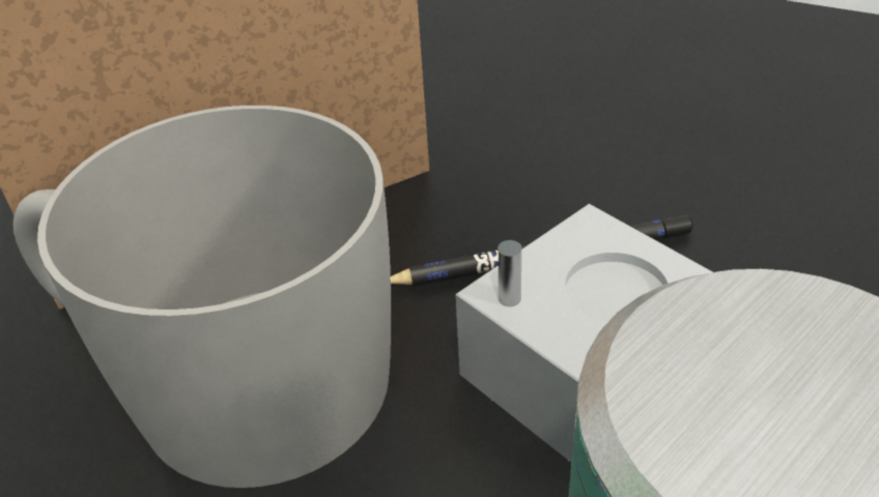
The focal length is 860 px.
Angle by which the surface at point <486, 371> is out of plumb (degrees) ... 0
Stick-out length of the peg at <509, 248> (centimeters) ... 2.1
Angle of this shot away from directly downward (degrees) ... 49
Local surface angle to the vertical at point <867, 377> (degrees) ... 90
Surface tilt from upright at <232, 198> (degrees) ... 4
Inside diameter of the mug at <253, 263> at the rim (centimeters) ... 9.3
